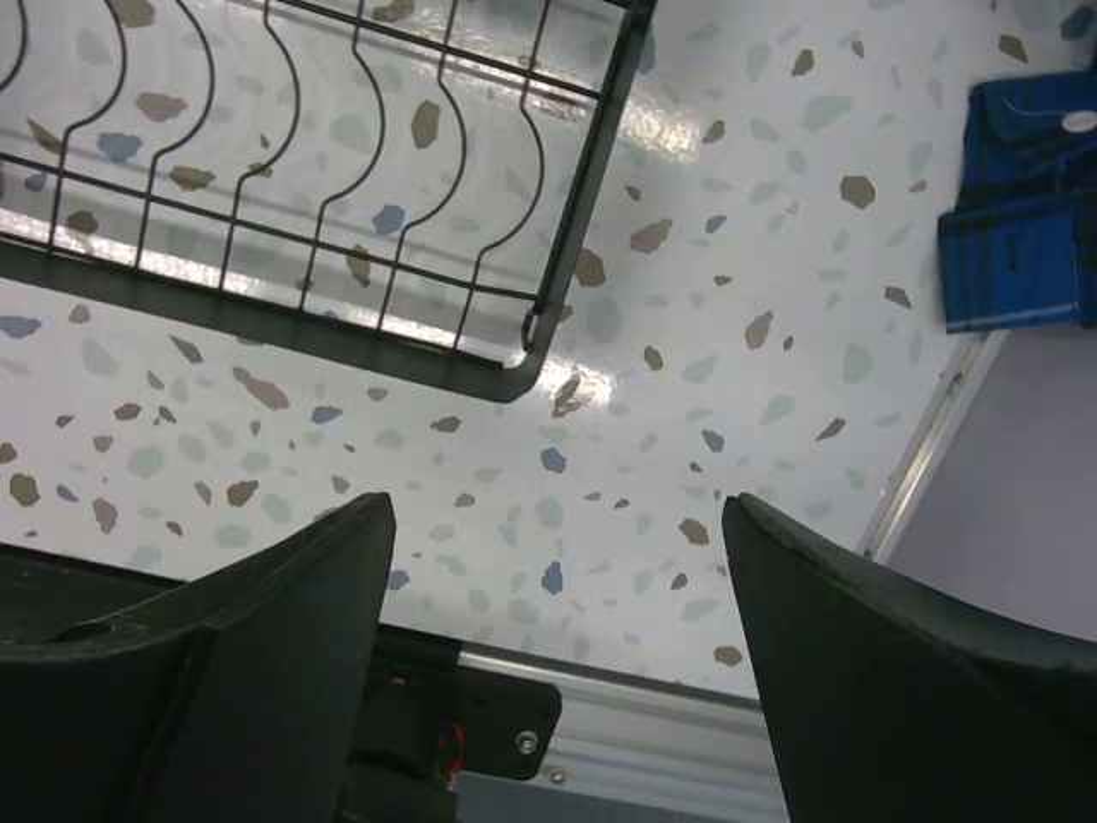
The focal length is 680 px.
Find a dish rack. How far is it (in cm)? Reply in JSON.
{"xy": [348, 180], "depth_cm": 30.8}
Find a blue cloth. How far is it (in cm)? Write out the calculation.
Pixel: (1019, 239)
Edges: (1017, 79), (1017, 326)
Span in the image = 326 - 79 = 247 px
Real span ≈ 11.2 cm
Distance = focal length * real span / span in the image = 680 * 11.2 / 247 = 30.8 cm
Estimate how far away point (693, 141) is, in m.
0.31
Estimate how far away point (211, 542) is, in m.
0.37
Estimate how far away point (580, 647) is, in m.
0.41
